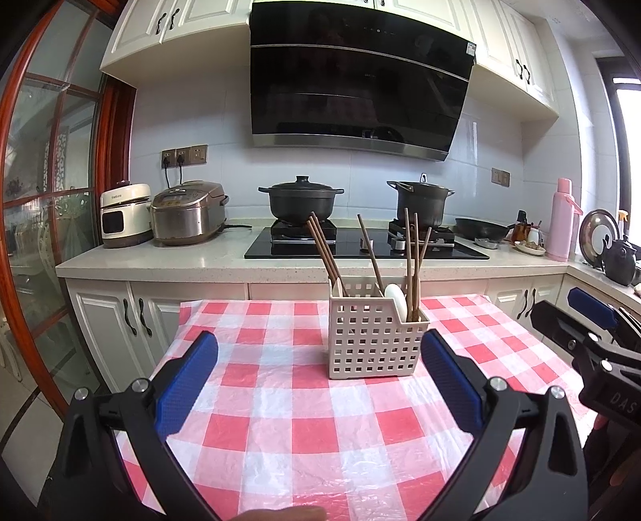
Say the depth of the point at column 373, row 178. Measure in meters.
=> 1.122 meters
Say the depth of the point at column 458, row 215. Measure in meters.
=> 1.214 meters
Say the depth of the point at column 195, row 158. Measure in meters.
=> 1.002 meters
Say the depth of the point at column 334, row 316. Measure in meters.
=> 0.321 meters
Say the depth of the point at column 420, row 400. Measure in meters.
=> 0.306 meters
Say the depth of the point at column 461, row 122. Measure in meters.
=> 1.050 meters
